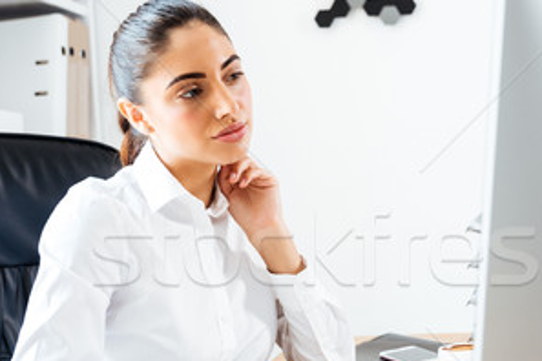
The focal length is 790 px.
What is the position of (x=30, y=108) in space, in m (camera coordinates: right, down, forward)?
(-0.65, -0.19, 2.23)

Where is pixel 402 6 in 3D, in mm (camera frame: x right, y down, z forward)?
(380, -499, 2286)

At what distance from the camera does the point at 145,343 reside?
1.20 metres

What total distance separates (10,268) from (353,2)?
140cm

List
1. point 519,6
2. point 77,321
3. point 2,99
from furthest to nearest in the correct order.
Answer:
1. point 2,99
2. point 77,321
3. point 519,6

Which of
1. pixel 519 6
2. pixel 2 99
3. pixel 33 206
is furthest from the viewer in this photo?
pixel 2 99

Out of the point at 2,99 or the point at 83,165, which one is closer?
the point at 83,165

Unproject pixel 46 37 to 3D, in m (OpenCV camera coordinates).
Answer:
(-0.60, -0.38, 2.24)

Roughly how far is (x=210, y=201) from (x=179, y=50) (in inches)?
11.5

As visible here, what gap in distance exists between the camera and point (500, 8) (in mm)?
493

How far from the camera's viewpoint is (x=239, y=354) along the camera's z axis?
1301mm

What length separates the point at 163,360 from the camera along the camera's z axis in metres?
1.20

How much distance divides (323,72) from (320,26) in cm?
13

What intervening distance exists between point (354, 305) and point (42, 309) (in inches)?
55.8

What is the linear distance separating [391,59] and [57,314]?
150cm

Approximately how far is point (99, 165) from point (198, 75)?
26cm

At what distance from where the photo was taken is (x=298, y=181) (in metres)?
2.39

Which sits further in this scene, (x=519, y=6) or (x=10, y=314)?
(x=10, y=314)

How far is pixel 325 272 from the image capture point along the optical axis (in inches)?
93.6

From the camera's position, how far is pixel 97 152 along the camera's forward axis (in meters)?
1.44

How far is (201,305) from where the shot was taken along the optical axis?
49.6 inches

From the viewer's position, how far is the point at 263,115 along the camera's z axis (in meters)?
2.41

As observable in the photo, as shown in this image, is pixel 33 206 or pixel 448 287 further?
pixel 448 287
